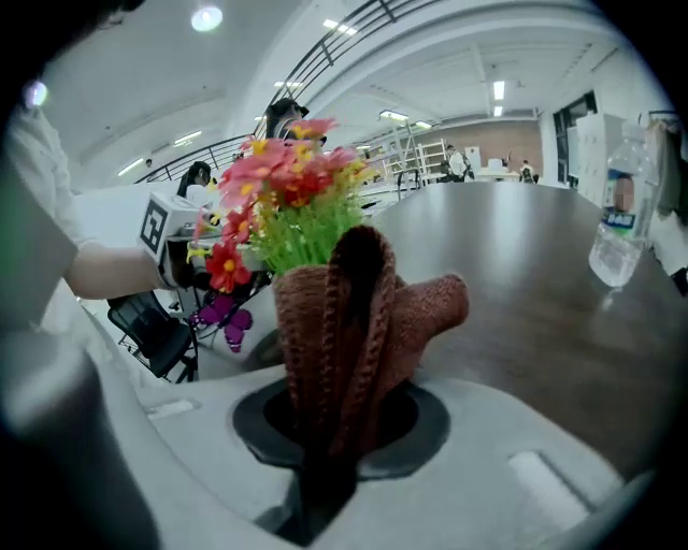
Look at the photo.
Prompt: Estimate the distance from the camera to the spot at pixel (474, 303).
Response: 14.3 cm

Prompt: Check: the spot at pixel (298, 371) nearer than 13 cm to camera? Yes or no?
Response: yes

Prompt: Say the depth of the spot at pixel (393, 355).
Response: 6.8 cm

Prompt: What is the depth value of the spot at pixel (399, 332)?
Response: 6.9 cm

